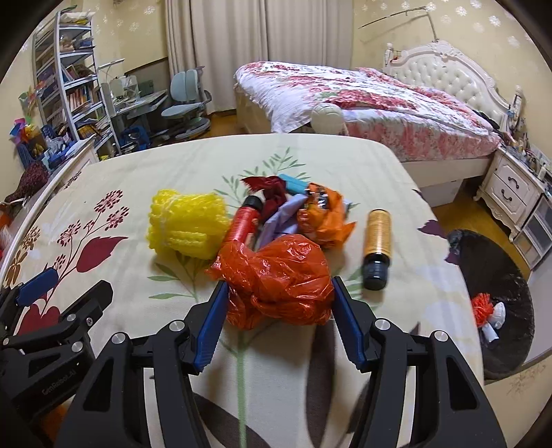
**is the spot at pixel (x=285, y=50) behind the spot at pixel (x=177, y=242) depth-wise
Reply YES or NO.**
YES

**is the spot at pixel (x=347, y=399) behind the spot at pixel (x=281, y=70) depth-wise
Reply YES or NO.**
NO

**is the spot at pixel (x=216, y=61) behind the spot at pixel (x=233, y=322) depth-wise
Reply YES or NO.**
YES

